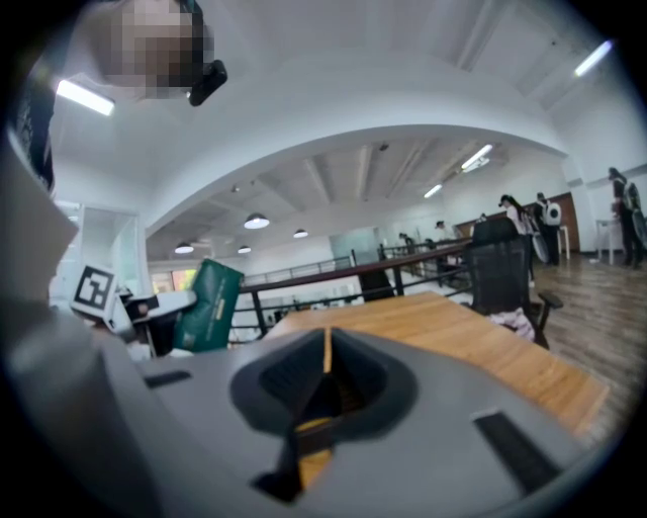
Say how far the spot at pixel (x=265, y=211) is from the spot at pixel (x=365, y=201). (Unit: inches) 170.3 in.
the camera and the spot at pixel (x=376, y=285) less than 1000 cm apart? Yes.
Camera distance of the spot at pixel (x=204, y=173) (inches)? 55.7 in.
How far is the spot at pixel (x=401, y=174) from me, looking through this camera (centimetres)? 445.2 cm.
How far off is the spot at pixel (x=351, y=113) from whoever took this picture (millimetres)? 1160 mm.
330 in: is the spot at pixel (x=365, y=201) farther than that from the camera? No.
